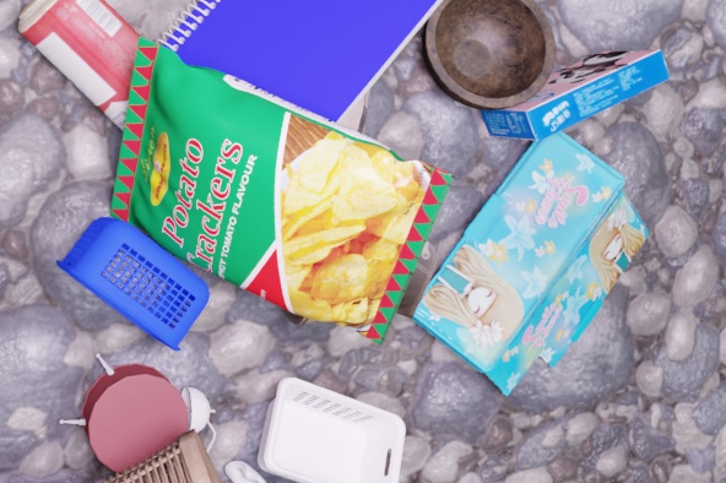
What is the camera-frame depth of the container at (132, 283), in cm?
91.9
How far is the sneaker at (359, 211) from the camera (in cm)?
98.6
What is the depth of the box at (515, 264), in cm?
106.0
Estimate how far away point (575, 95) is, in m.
1.036
